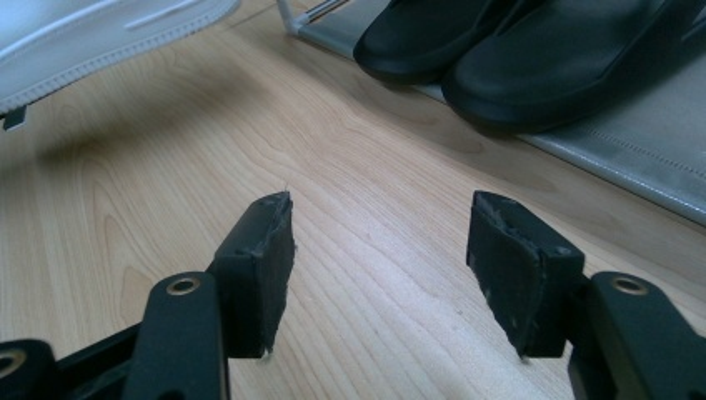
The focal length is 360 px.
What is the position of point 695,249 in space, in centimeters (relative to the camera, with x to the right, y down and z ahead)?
(16.3, 2.4, 17.1)

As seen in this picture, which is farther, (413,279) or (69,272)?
(69,272)

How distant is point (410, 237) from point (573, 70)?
136mm

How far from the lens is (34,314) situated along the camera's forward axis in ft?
0.74

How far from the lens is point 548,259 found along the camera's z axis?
0.225 feet

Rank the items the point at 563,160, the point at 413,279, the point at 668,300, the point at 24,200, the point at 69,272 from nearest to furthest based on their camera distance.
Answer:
the point at 668,300, the point at 413,279, the point at 563,160, the point at 69,272, the point at 24,200

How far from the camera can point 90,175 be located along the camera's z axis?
0.30 metres

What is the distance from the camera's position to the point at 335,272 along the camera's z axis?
20.2 cm

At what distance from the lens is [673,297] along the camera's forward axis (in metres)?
0.16

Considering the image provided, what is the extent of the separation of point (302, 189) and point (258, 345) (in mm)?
176

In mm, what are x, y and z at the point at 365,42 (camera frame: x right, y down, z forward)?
(10, -119, 275)

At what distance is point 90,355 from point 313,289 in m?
0.14

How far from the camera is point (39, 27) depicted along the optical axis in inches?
8.91

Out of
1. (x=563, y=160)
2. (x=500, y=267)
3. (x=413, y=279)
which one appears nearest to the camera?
(x=500, y=267)

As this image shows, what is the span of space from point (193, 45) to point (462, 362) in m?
0.43

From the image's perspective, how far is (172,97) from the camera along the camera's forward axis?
0.36 meters

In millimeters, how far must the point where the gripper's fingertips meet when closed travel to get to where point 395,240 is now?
97

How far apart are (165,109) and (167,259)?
0.18m

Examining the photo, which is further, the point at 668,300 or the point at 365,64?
the point at 365,64

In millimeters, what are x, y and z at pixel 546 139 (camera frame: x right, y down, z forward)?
(118, -37, 219)

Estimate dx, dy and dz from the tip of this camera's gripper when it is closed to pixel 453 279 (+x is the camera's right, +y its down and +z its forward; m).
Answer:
(0.043, 0.034, 0.073)

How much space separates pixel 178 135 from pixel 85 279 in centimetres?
13.5

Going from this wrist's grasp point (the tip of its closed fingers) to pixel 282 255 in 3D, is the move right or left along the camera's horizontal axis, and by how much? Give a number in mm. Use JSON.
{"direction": "left", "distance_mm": 25}

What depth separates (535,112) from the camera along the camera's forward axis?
204mm

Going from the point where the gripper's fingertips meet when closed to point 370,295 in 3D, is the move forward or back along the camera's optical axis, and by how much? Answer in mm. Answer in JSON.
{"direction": "forward", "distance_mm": 77}

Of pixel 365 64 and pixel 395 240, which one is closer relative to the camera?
pixel 395 240

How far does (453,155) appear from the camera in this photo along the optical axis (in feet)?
0.78
